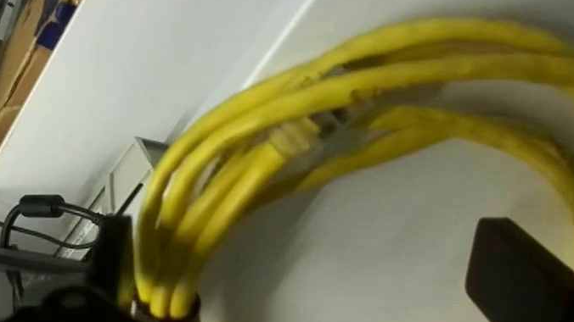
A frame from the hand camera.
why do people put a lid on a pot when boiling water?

it traps the heat so the water boils faster.

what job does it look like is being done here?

probably handling or sorting cables

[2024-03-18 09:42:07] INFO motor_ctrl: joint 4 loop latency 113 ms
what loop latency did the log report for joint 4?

113 ms

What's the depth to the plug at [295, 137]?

Around 15.3 cm.

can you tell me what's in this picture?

a bundle of yellow cables with clear plugs lies on a white surface, with black cords and some boxy things off to the left.

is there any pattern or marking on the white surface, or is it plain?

it looks plain, with just some soft shadows on it.

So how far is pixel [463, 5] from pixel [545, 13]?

Around 2.4 cm.

